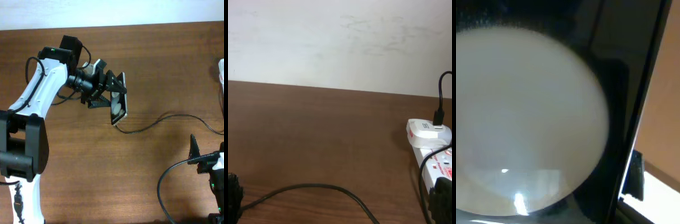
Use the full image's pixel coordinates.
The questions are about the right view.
From the lens, the surface at column 672, row 202 is about 965 mm away.
The phone near column 501, row 129 appears at a camera distance of 72 mm.
From the phone near column 501, row 129 to the surface at column 577, row 192 it is 30 mm.
The camera is separated from the surface at column 644, row 64 by 72 mm.
The surface at column 595, row 65 and the surface at column 644, row 64 are 11 mm apart.
